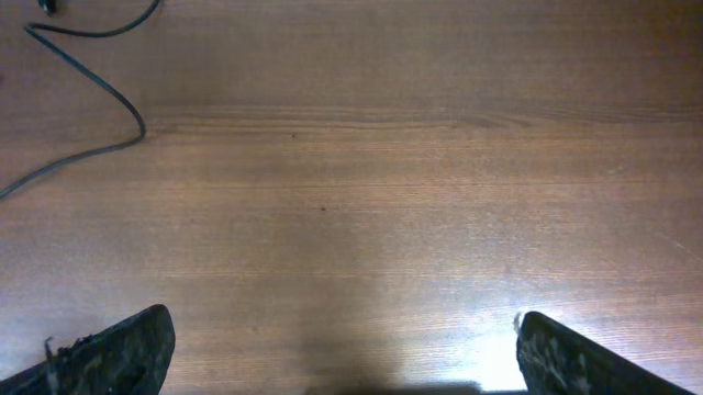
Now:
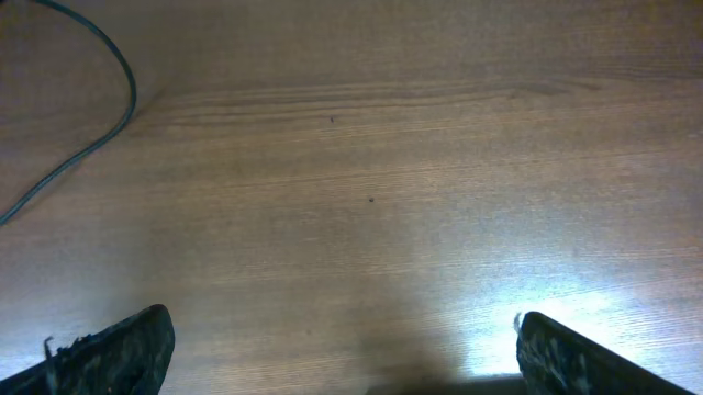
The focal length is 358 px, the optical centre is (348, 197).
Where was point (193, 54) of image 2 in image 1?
[179, 72]
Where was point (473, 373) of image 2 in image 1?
[409, 379]
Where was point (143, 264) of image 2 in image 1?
[107, 254]
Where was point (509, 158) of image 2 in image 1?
[449, 180]
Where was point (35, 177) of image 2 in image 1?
[21, 168]
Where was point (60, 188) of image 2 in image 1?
[42, 179]
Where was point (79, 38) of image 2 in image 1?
[81, 53]
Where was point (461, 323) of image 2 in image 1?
[399, 329]
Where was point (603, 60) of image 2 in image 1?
[535, 102]
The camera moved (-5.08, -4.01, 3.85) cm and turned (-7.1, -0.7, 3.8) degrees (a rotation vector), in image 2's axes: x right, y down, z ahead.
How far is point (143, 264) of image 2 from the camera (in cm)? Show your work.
Same point in image 1: (107, 254)
Lens distortion: small
With the camera's turn undone = (107, 254) rotated by (7.1, 0.7, -3.8) degrees = (119, 224)
Shift in y = 224 - 264 = -40 px
Pixels from centre = 224 - 197 = 27 px
Depth = (focal length * move down - pixels from centre * move ahead) / shift = (358 * (-4.01) - 27 * 3.85) / (-40) = (-1435.58 - 103.95) / (-40) = -1539.53 / (-40) = 38.5 cm
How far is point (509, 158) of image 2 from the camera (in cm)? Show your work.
Same point in image 1: (449, 180)
Lens distortion: small
With the camera's turn undone = (449, 180) rotated by (7.1, 0.7, -3.8) degrees = (452, 128)
Shift in x = 452 - 509 = -57 px
Pixels from centre = 452 - 348 = 104 px
Depth = (focal length * move right - pixels from centre * move ahead) / shift = (358 * (-5.08) - 104 * 3.85) / (-57) = (-1818.64 - 400.4) / (-57) = -2219.04 / (-57) = 38.9 cm
